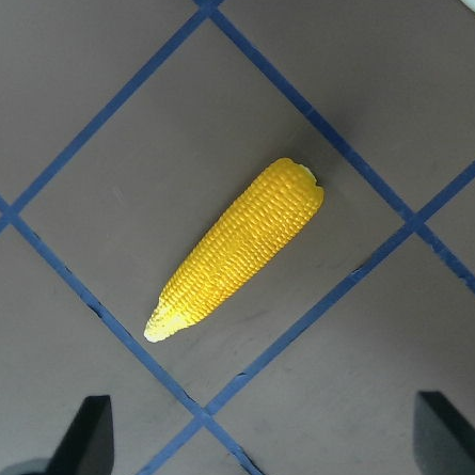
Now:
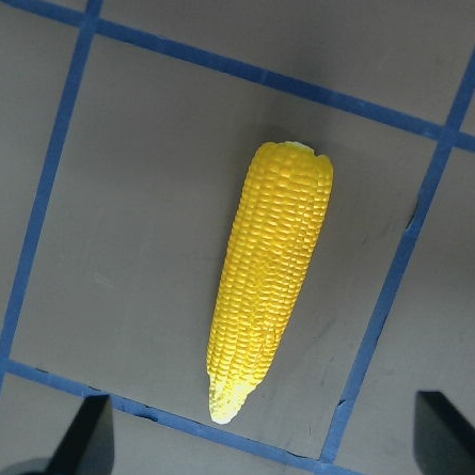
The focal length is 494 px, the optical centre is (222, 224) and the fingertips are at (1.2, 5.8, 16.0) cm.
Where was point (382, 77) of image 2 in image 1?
[391, 157]
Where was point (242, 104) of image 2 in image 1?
[284, 123]
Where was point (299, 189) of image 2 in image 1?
[292, 200]
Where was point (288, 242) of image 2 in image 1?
[265, 233]
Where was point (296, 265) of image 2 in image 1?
[262, 252]
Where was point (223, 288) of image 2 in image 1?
[203, 242]
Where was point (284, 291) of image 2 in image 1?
[244, 266]
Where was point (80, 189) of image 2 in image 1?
[138, 120]
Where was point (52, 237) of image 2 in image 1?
[99, 144]
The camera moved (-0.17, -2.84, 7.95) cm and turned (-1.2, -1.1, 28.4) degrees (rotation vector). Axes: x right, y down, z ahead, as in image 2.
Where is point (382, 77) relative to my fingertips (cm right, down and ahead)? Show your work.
Same point in image 1: (391, 157)
Lens distortion: small
Corrected for the turn = (391, 157) rotated by (1.2, 1.1, -28.4) degrees = (347, 71)
Parallax in x = 347 − 382 = -35 px
Pixels from centre = 347 − 222 = 125 px
Depth = (focal length × move right − pixels from centre × move ahead) ÷ parallax = (494 × (-0.17) − 125 × 7.95) ÷ (-35) = (-83.98 − 993.75) ÷ (-35) = -1077.73 ÷ (-35) = 30.8 cm
Right of the camera = (x − centre x) × depth ÷ focal length = (382 − 222) × 30.8 ÷ 494 = 10.0 cm
Down from the camera = (y − centre y) × depth ÷ focal length = (77 − 224) × 30.8 ÷ 494 = -9.2 cm
From the fingertips = (right, down, depth) − fingertips = (10.0, -9.2, 30.8) − (1.2, 5.8, 16.0) = (8.8, -15.0, 14.8) cm
Between the fingers? no
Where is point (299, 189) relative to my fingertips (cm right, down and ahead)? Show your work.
Same point in image 1: (292, 200)
Lens distortion: small
Corrected for the turn = (292, 200) rotated by (1.2, 1.1, -28.4) degrees = (279, 157)
Parallax in y = 157 − 189 = -32 px
Pixels from centre = 157 − 224 = -67 px
Depth = (focal length × move down − pixels from centre × move ahead) ÷ parallax = (494 × (-2.84) − (-67) × 7.95) ÷ (-32) = (-1402.96 − (-532.65)) ÷ (-32) = -870.31 ÷ (-32) = 27.2 cm
Right of the camera = (x − centre x) × depth ÷ focal length = (299 − 222) × 27.2 ÷ 494 = 4.2 cm
Down from the camera = (y − centre y) × depth ÷ focal length = (189 − 224) × 27.2 ÷ 494 = -1.9 cm
From the fingertips = (right, down, depth) − fingertips = (4.2, -1.9, 27.2) − (1.2, 5.8, 16.0) = (3.0, -7.7, 11.2) cm
Between the fingers? no
